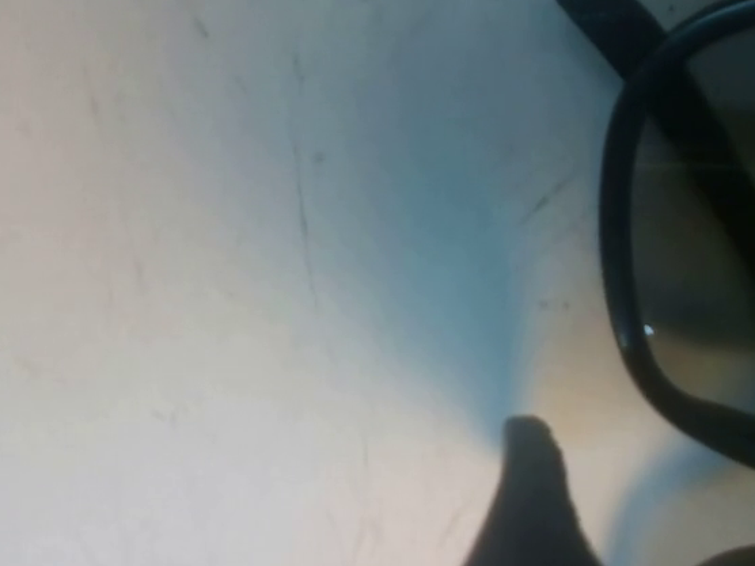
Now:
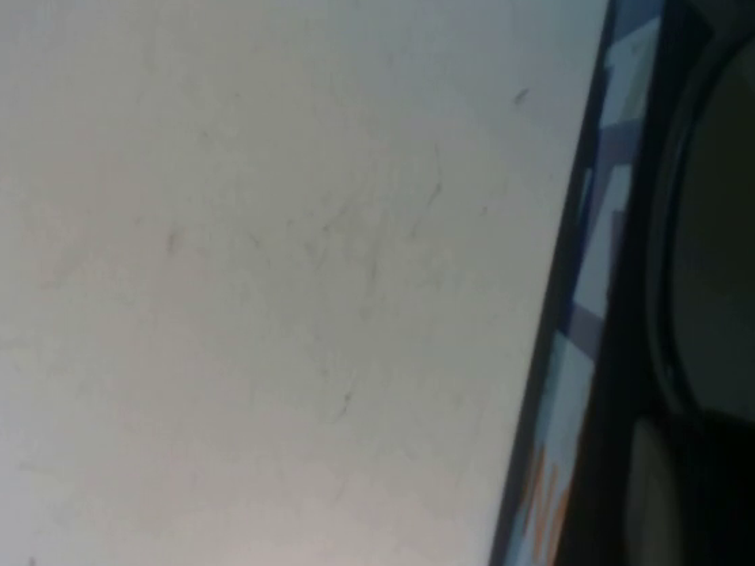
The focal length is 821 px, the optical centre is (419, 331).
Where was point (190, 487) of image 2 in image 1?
out of view
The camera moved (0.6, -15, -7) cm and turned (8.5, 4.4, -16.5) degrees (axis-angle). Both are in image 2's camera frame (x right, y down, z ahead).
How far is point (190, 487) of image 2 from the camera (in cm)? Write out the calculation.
Match in image 1: out of view, so can't triangulate
Depth ≈ 18.0 cm
